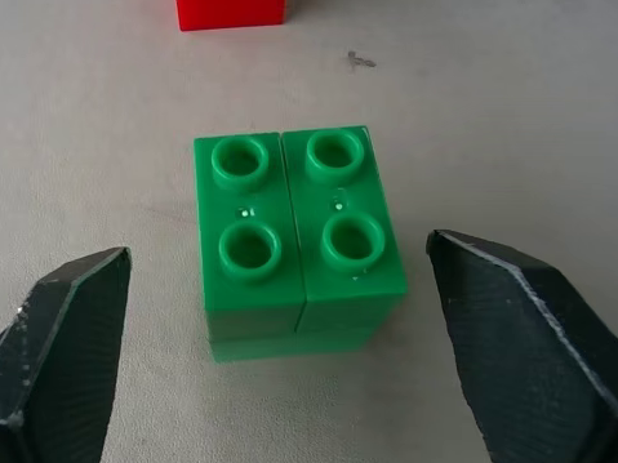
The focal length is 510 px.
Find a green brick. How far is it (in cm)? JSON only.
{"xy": [354, 270], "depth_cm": 7.9}
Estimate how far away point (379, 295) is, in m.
0.08
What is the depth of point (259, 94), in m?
0.13
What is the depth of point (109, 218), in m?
0.12
